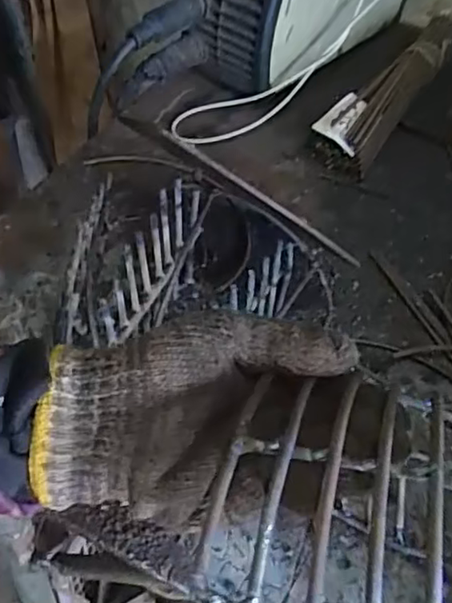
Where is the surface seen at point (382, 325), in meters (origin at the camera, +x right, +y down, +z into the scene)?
(0.144, 0.023, 0.583)

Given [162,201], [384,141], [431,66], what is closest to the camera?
[162,201]

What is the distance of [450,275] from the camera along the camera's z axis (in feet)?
2.122

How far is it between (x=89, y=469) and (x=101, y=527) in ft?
0.520

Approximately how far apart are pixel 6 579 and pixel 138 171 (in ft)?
2.981

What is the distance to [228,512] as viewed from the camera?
278 mm

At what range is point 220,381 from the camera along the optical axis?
0.916 ft

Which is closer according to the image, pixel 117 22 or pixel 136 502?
pixel 136 502

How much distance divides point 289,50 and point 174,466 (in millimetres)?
664

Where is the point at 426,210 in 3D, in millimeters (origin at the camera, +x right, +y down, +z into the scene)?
(221, -99, 703)

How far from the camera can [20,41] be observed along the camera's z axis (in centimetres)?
117.8

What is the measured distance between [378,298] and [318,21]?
1.358ft

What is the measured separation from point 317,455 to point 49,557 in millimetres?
589

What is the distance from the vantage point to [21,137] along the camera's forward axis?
1539 mm

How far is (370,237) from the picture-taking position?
666 millimetres

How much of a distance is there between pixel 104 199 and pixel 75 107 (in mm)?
813

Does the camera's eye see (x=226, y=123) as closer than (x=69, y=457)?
No

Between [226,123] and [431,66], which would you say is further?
[431,66]

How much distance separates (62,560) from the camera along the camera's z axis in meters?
0.705

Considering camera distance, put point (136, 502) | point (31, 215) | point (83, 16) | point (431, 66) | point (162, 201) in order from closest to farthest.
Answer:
1. point (136, 502)
2. point (162, 201)
3. point (31, 215)
4. point (431, 66)
5. point (83, 16)

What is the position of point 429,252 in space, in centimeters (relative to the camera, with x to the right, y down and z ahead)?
(21.2, -5.0, 66.3)

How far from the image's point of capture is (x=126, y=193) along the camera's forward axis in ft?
2.340

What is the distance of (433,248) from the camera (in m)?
0.667
